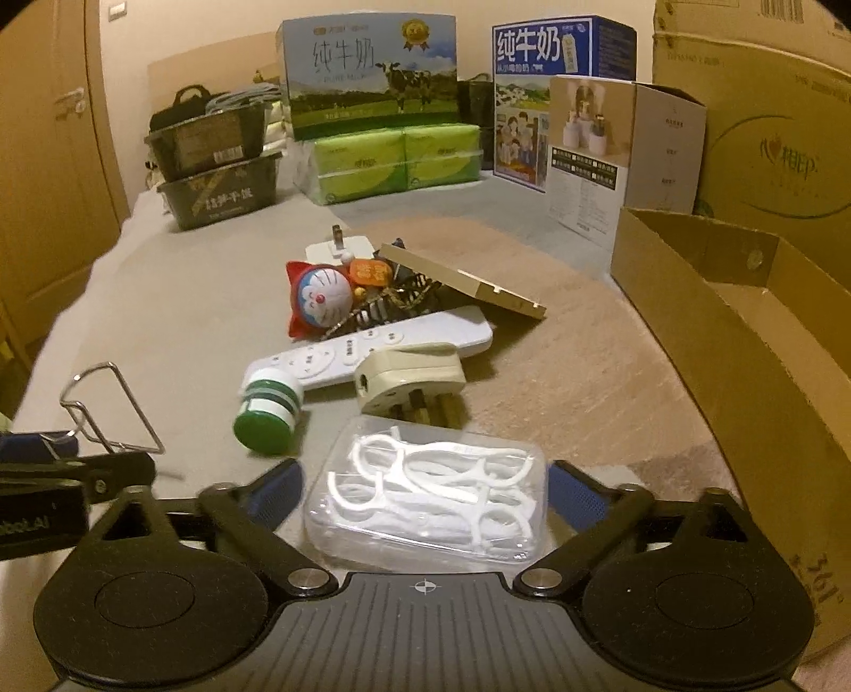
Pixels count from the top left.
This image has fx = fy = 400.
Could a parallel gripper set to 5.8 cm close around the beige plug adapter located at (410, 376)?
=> Yes.
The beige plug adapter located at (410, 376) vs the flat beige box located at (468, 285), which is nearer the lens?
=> The beige plug adapter is nearer.
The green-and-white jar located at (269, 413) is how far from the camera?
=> That's 17.2 cm.
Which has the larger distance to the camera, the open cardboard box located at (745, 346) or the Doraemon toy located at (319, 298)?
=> Farther: the Doraemon toy
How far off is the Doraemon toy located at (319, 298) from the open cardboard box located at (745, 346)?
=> Straight line: 24.2 cm.
